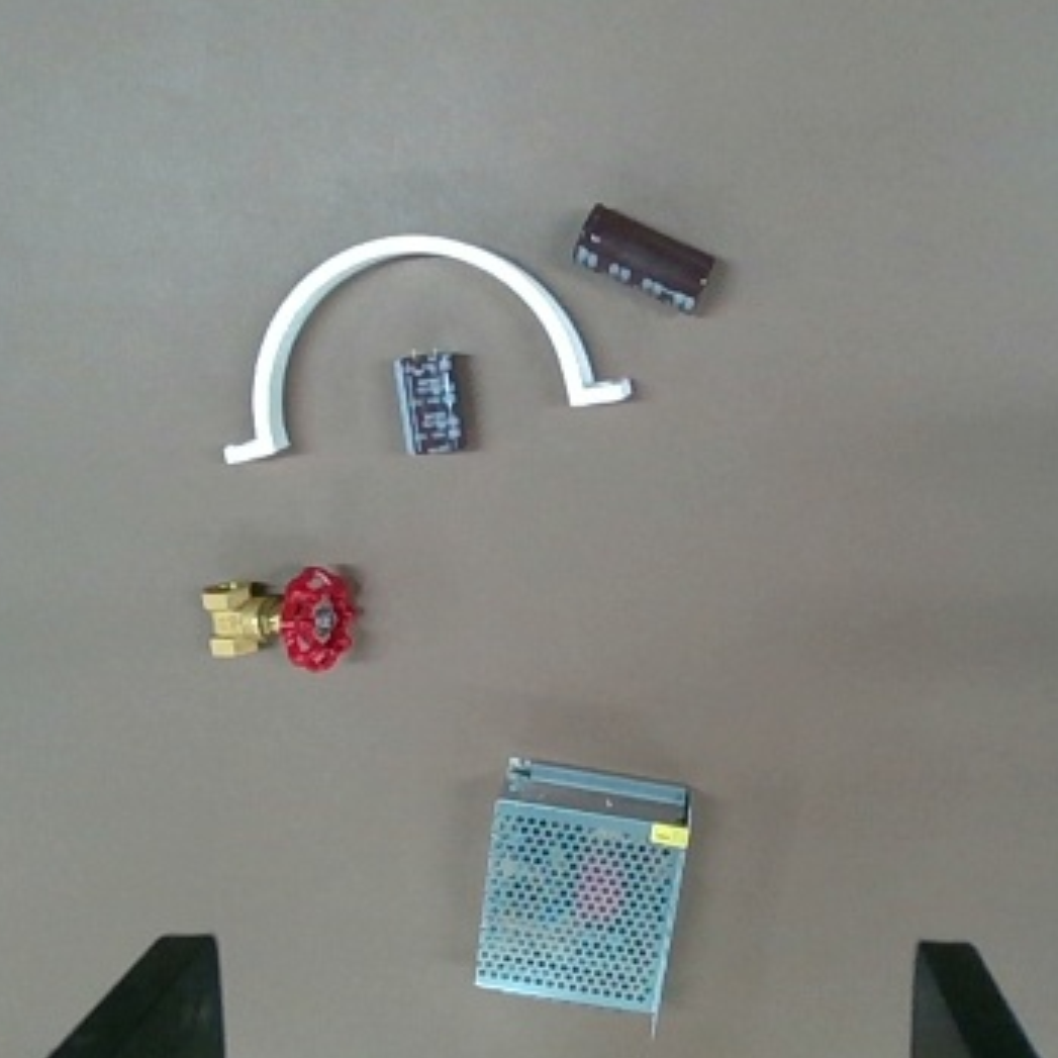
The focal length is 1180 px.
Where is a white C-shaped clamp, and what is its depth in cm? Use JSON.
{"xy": [271, 368], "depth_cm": 56.5}
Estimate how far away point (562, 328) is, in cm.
54.8
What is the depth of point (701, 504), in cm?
58.8
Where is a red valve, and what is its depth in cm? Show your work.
Pixel: (316, 607)
Endpoints: (318, 568), (318, 671)
Span in pixels = 671 - 568 = 103 px
True span ~ 5.1 cm
Distance from the camera = focal length * true span / span in pixels = 1180 * 5.1 / 103 = 58.4 cm
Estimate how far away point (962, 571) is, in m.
0.588
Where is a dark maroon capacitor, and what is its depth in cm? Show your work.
Pixel: (619, 247)
Endpoints: (584, 232), (705, 287)
Span in pixels = sqrt((705 - 584)**2 + (287 - 232)**2) = 133 px
True span ~ 6.1 cm
Distance from the camera = focal length * true span / span in pixels = 1180 * 6.1 / 133 = 54.1 cm
